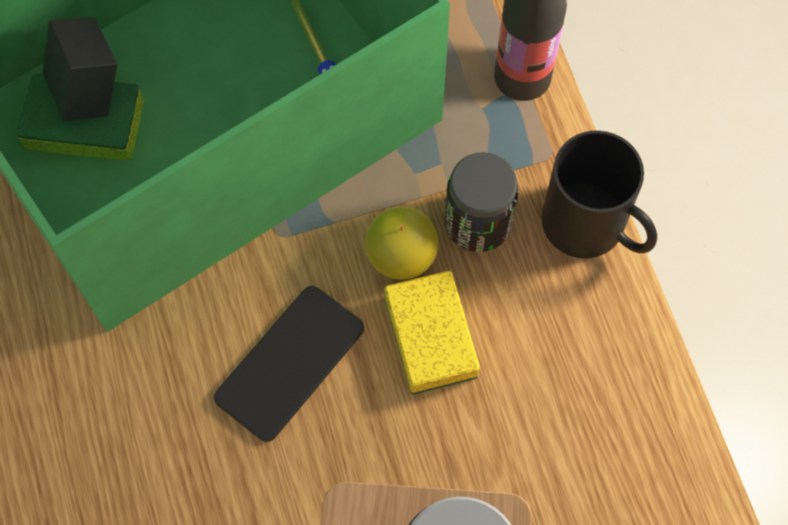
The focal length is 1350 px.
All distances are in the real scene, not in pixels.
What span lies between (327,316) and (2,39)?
42.5cm

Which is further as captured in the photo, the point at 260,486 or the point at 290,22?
the point at 290,22

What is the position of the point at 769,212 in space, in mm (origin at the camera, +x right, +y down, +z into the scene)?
(572, -77, 2062)

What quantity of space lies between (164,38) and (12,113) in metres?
0.17

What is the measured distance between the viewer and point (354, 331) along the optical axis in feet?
4.27

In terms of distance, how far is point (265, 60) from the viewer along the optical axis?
141.7 centimetres

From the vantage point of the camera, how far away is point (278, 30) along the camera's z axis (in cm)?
143.0

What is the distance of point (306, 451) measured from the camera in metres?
1.27

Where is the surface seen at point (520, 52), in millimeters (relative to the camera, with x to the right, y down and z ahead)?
(123, -204, 1314)

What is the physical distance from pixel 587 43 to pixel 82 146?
1054 millimetres

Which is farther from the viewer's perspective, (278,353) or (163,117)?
(163,117)

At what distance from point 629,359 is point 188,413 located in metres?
0.42

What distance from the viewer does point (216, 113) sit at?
4.574ft

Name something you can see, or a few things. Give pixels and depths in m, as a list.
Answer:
- sponge (431,332): 1.277 m
- phone (289,363): 1.290 m

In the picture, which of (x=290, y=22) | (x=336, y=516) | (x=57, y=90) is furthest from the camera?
(x=290, y=22)

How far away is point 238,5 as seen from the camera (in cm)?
144.2

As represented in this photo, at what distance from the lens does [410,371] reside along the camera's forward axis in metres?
1.26

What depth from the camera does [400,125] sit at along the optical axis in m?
1.34
